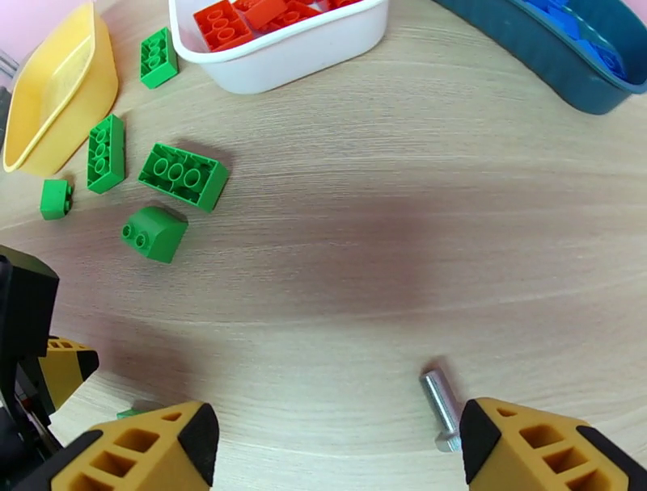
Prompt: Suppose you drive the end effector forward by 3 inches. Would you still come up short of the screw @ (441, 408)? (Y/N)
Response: N

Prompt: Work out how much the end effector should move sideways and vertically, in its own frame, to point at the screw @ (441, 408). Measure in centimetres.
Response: right by 5.8, then down by 6.8

